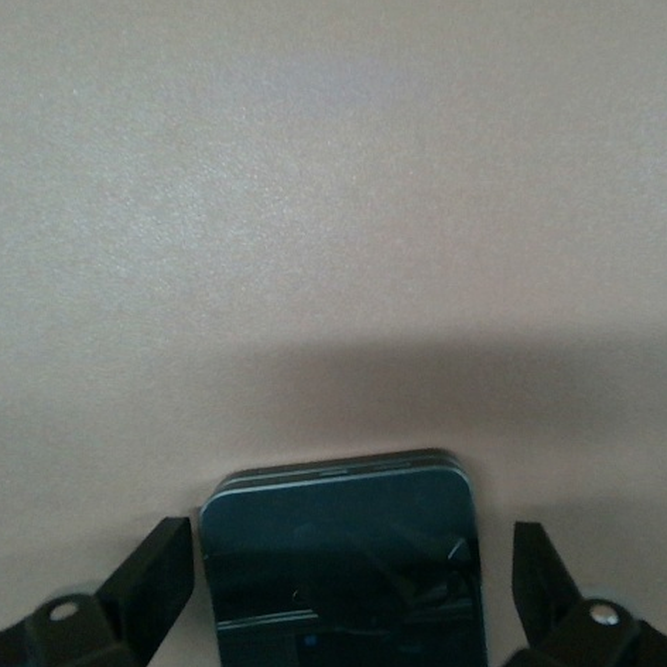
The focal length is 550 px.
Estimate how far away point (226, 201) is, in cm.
15.0
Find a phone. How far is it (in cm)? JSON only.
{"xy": [344, 563], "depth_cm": 14.5}
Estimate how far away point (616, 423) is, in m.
0.161
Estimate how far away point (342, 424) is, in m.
0.157
